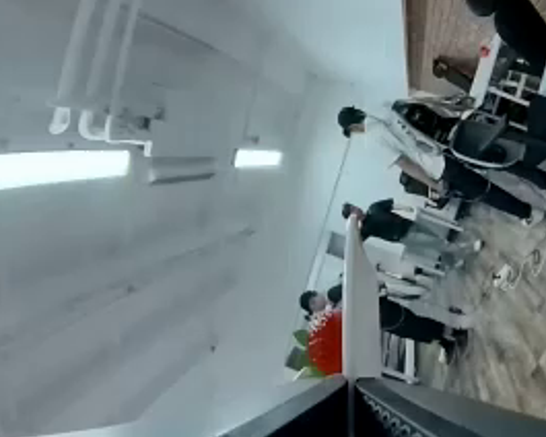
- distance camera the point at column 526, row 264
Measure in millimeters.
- Approximately 1671 millimeters.
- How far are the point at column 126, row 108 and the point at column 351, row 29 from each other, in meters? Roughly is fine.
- Approximately 1.91 meters.
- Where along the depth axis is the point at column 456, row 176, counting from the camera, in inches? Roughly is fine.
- Somewhere near 68 inches.
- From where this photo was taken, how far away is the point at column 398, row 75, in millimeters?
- Maybe 3126 millimeters.
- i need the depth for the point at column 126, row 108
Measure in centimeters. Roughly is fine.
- It's about 225 centimeters away.
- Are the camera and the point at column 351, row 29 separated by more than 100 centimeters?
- Yes
